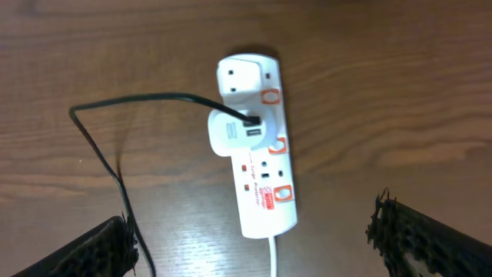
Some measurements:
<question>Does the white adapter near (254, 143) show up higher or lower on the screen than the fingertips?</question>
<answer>In the image, the white adapter near (254, 143) appears higher than the fingertips.</answer>
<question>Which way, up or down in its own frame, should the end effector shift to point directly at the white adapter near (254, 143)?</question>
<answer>You'd move down.</answer>
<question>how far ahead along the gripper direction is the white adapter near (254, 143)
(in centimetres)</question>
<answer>I'd say 15.0 cm.</answer>
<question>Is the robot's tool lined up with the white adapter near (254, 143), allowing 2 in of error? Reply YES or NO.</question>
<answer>YES</answer>
